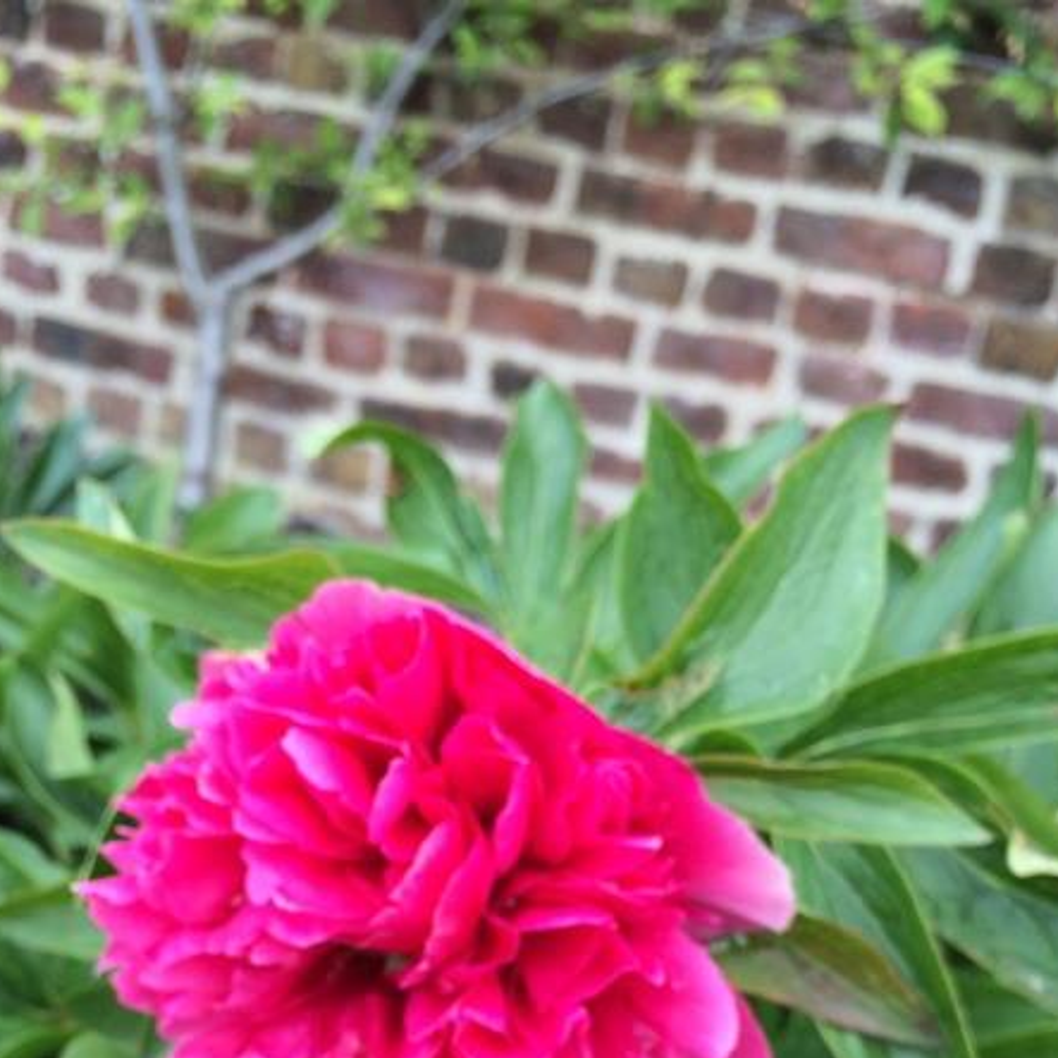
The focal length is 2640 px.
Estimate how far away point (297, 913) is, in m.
1.021
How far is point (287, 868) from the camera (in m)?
1.028
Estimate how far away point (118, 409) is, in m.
3.478
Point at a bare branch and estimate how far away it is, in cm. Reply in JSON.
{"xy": [603, 82], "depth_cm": 305.6}
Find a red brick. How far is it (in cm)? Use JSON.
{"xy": [994, 416], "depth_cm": 310.1}
